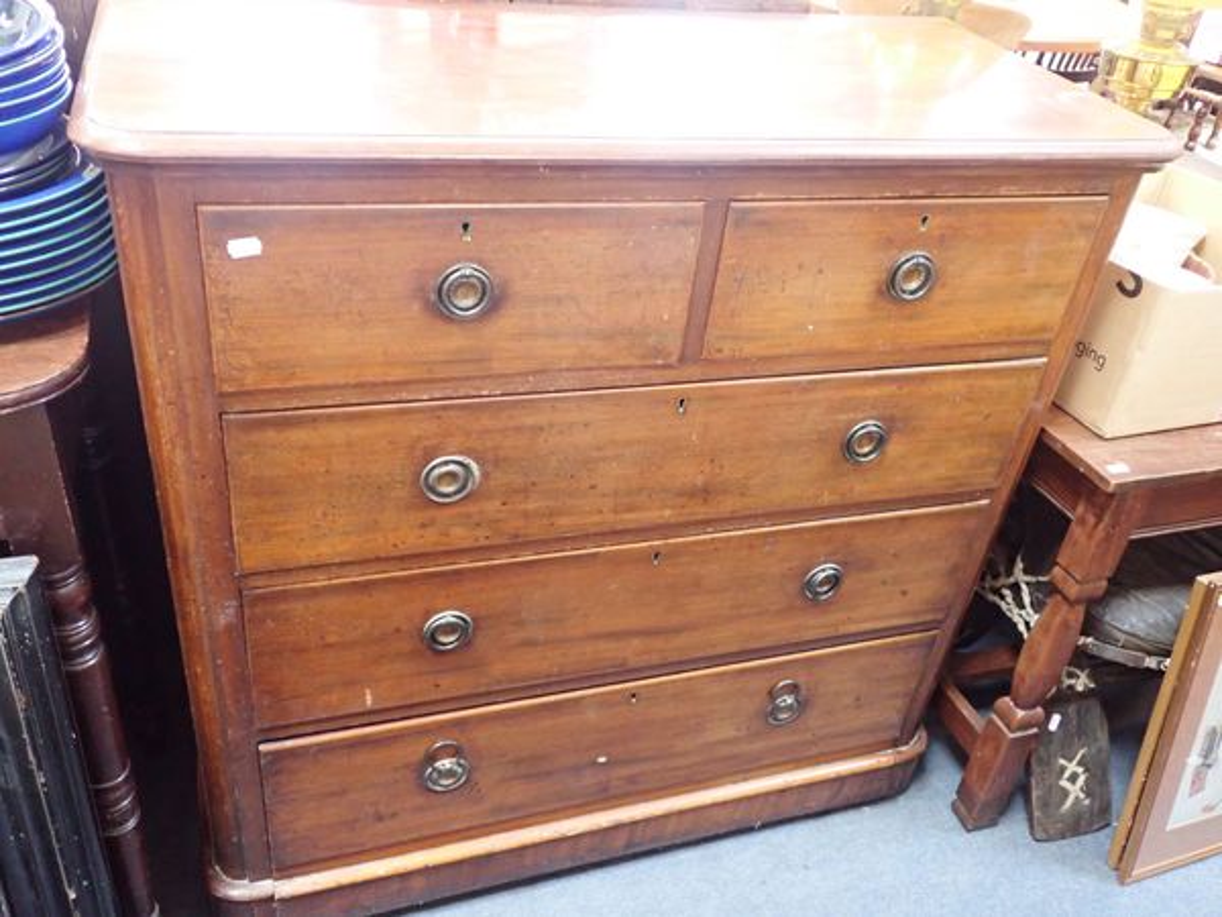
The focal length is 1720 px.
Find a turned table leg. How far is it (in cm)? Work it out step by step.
Position in the image: (1045, 655)
Edges: (968, 826), (1119, 496)
Size in the image = sqrt((1119 - 968)^2 + (826 - 496)^2) = 363 px
Actual size: about 50.3 cm
Depth = focal length * actual size / size in the image = 1720 * 50.3 / 363 = 238.3 cm
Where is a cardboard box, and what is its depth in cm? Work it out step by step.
Position in the image: (1155, 316)
Edges: (1127, 435), (1192, 166)
Size in the image = sqrt((1192 - 1127)^2 + (435 - 166)^2) = 277 px
Actual size: about 35.5 cm
Depth = focal length * actual size / size in the image = 1720 * 35.5 / 277 = 220.4 cm
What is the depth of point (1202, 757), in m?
2.436
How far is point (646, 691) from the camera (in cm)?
225.6
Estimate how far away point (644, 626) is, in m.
2.185
